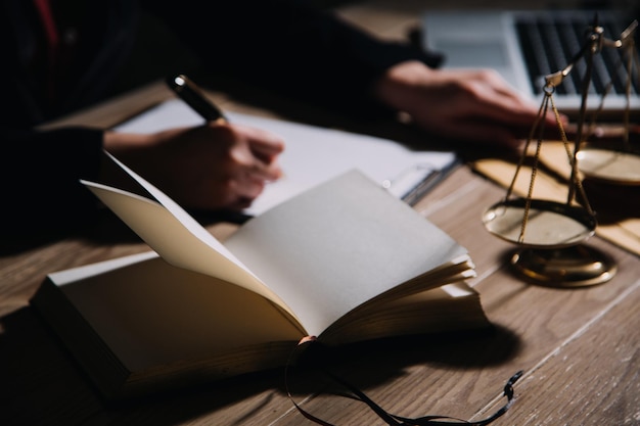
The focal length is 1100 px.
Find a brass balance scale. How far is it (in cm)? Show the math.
Position in the image: (573, 217)
Endpoints: (540, 284), (634, 20)
Apparent size = √((634 − 540)² + (284 − 20)²) = 280 px
Actual size ≈ 19.2 cm
Distance from the camera = focal length × actual size ÷ apparent size = 1100 × 19.2 ÷ 280 = 75.4 cm
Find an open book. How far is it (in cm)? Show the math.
Position in the image: (256, 286)
Endpoints: (44, 317), (467, 255)
Apparent size = √((467 − 44)² + (317 − 255)²) = 428 px
Actual size ≈ 27.2 cm
Distance from the camera = focal length × actual size ÷ apparent size = 1100 × 27.2 ÷ 428 = 69.9 cm
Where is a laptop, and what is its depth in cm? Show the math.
Position in the image: (539, 51)
Endpoints: (422, 22), (639, 78)
Apparent size = √((639 − 422)² + (78 − 22)²) = 224 px
Actual size ≈ 22.5 cm
Distance from the camera = focal length × actual size ÷ apparent size = 1100 × 22.5 ÷ 224 = 110.5 cm
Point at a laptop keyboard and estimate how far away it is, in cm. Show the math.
Position in the image: (564, 45)
Endpoints: (516, 29), (637, 81)
Apparent size = √((637 − 516)² + (81 − 29)²) = 132 px
Actual size ≈ 12.9 cm
Distance from the camera = focal length × actual size ÷ apparent size = 1100 × 12.9 ÷ 132 = 107.5 cm
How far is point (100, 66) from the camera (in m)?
1.175
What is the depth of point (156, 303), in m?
0.715
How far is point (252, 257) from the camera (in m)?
0.741
